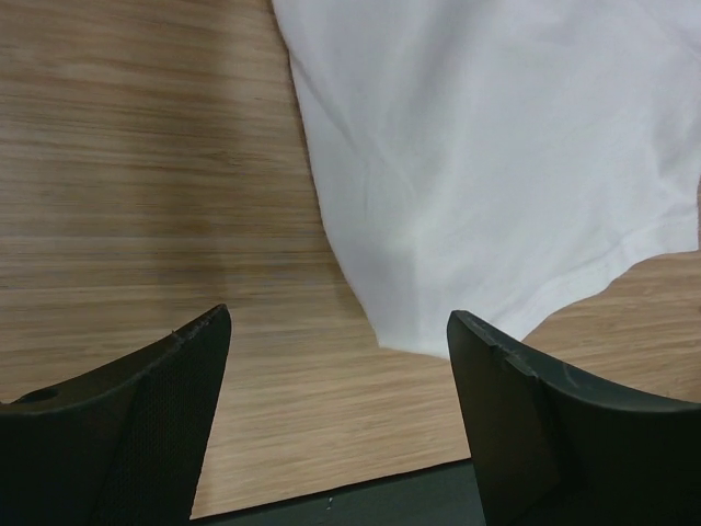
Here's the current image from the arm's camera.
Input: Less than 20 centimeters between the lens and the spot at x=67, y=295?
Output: yes
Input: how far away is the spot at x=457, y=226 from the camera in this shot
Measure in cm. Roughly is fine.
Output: 18 centimeters
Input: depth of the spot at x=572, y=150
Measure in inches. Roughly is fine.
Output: 7 inches
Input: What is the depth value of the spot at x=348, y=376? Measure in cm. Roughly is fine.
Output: 19 centimeters
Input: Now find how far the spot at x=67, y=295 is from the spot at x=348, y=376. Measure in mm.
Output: 114 millimeters
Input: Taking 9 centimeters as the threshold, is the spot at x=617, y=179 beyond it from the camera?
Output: yes
